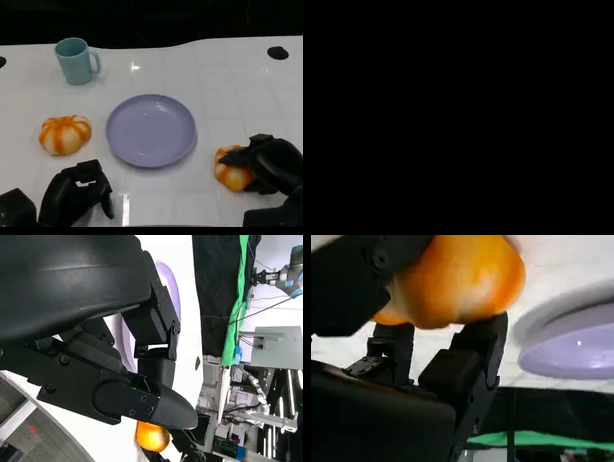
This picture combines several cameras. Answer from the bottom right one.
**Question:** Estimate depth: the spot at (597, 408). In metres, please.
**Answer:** About 0.939 m

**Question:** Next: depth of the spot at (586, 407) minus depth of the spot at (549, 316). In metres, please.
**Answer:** About 0.708 m

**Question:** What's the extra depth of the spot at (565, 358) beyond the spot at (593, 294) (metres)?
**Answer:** About 0.124 m

